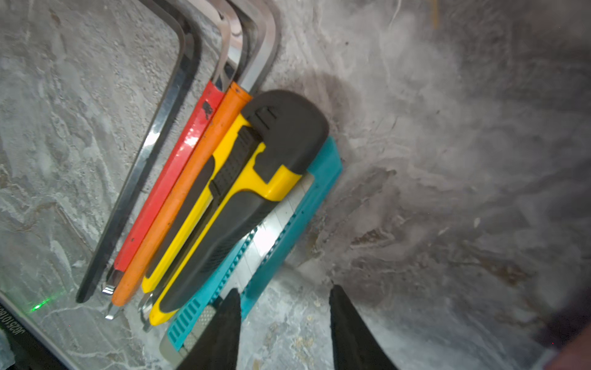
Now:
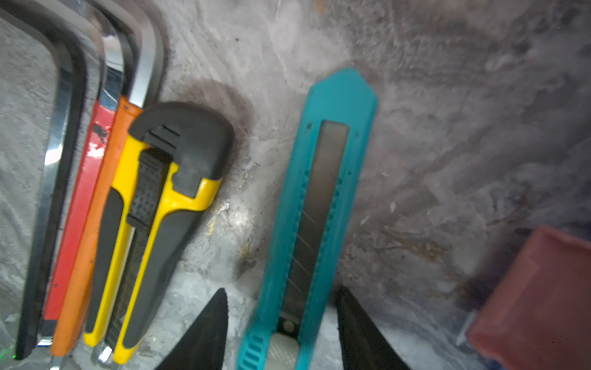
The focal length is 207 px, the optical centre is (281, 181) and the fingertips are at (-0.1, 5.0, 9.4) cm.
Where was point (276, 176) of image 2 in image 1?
[358, 173]
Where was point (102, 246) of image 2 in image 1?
[181, 211]
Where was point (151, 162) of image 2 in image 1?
[245, 136]
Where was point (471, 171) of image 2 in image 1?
[571, 199]
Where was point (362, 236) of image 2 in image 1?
[437, 246]
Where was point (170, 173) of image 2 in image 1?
[256, 152]
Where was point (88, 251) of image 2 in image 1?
[169, 213]
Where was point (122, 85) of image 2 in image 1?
[235, 72]
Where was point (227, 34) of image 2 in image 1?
[337, 38]
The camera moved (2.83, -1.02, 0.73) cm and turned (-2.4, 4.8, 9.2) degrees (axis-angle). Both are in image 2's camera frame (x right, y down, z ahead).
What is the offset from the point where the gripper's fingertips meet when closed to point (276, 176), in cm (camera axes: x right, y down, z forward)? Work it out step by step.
In image 1: (358, 173)
Lens distortion: small
Corrected for the turn = (358, 173) rotated by (2.4, -4.8, -9.2) degrees = (336, 154)
Disparity in x = 336 - 276 = 60 px
Pixels from centre = 336 - 281 = 55 px
Depth = (focal length × move right - pixels from centre × move ahead) / disparity = (207 × 2.83 - 55 × 0.73) / 60 = (585.81 - 40.15) / 60 = 545.66 / 60 = 9.1 cm
Right of the camera = (x - centre x) × depth / focal length = (276 - 281) × 9.1 / 207 = -0.2 cm
Down from the camera = (y - centre y) × depth / focal length = (176 - 181) × 9.1 / 207 = -0.2 cm
Offset = (right, down, depth) - fingertips = (-0.2, -0.2, 9.1) - (-0.1, 5.0, 9.4) = (-0.1, -5.2, -0.3) cm
Between the fingers? no
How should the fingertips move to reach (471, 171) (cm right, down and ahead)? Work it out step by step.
In image 1: (571, 199)
Lens distortion: small
Corrected for the turn = (571, 199) rotated by (2.4, -4.8, -9.2) degrees = (524, 148)
Disparity in x = 524 - 471 = 53 px
Pixels from centre = 524 - 281 = 243 px
Depth = (focal length × move right - pixels from centre × move ahead) / disparity = (207 × 2.83 - 243 × 0.73) / 53 = (585.81 - 177.39) / 53 = 408.42 / 53 = 7.7 cm
Right of the camera = (x - centre x) × depth / focal length = (471 - 281) × 7.7 / 207 = 7.1 cm
Down from the camera = (y - centre y) × depth / focal length = (171 - 181) × 7.7 / 207 = -0.4 cm
Offset = (right, down, depth) - fingertips = (7.1, -0.4, 7.7) - (-0.1, 5.0, 9.4) = (7.2, -5.4, -1.7) cm
Between the fingers? no
